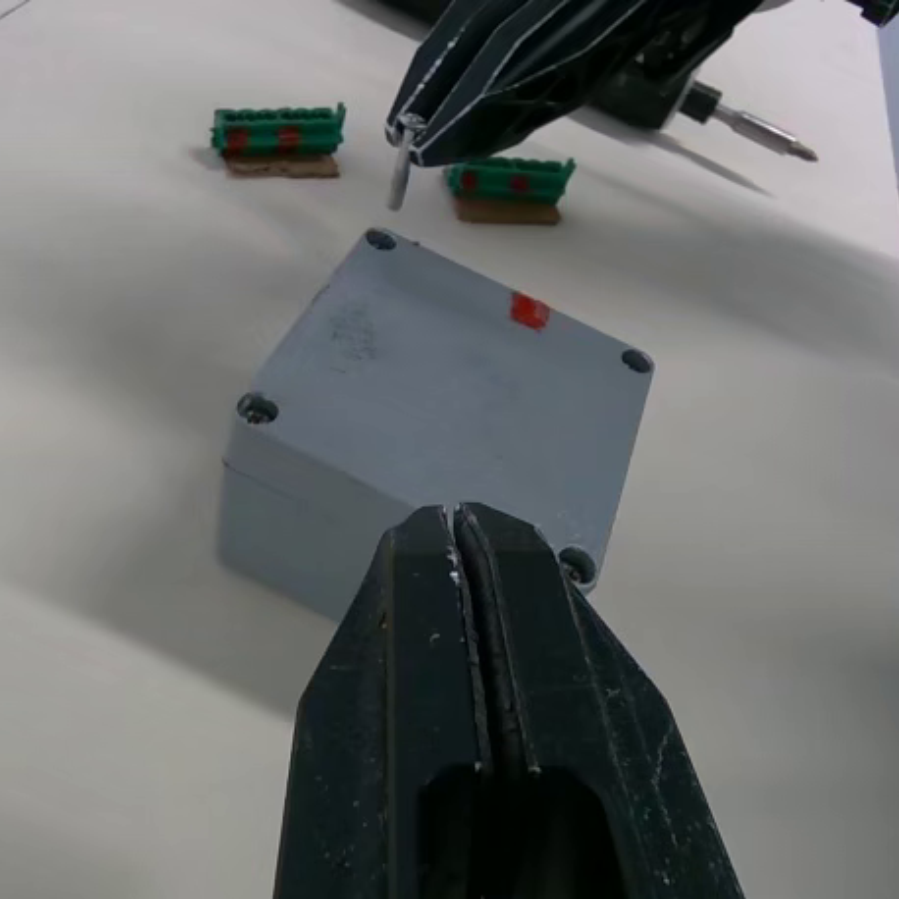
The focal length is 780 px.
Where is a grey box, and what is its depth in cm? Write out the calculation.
Pixel: (426, 383)
Edge pixels: (258, 375), (604, 541)
Span in pixels = √((604 - 258)² + (541 - 375)²) = 384 px
Actual span ≈ 6.8 cm
Distance from the camera = focal length · actual span / span in pixels = 780 · 6.8 / 384 = 13.8 cm
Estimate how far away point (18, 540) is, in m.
0.159
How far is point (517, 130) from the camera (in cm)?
21.2
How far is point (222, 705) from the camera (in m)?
0.150
